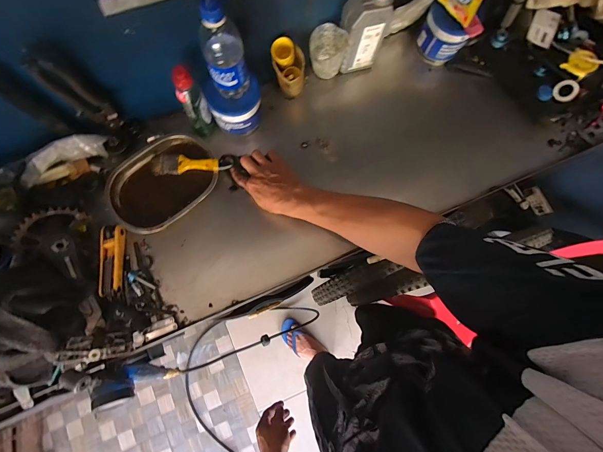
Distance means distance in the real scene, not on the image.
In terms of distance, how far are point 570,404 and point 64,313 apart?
0.625m

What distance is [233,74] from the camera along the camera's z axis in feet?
1.525

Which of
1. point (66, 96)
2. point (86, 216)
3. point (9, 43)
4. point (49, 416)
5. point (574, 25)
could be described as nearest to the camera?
point (9, 43)

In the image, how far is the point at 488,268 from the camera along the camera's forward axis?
26.1cm

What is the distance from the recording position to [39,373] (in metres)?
0.492

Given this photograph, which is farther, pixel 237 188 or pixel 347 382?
pixel 237 188

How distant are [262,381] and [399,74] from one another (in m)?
1.287

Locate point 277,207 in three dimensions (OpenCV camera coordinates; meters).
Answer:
(-0.043, -0.033, 0.510)

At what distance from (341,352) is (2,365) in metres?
1.139

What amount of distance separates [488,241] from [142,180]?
0.611 metres

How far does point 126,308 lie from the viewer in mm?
532

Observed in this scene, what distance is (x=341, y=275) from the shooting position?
0.840 meters

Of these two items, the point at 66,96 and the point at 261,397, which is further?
the point at 261,397

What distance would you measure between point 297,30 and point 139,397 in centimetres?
150.3

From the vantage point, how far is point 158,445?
4.067 feet

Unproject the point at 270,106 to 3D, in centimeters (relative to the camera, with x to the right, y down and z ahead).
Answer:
(-7.0, -26.5, 63.7)

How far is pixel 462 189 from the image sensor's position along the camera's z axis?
0.620 m

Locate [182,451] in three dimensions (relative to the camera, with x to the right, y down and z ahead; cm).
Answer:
(-50.7, 95.5, 123.6)

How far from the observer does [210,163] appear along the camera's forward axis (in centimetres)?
56.8

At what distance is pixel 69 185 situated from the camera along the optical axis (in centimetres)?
58.5

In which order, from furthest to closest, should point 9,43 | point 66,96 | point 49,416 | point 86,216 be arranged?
point 49,416 > point 86,216 > point 66,96 > point 9,43

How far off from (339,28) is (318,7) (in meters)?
0.064
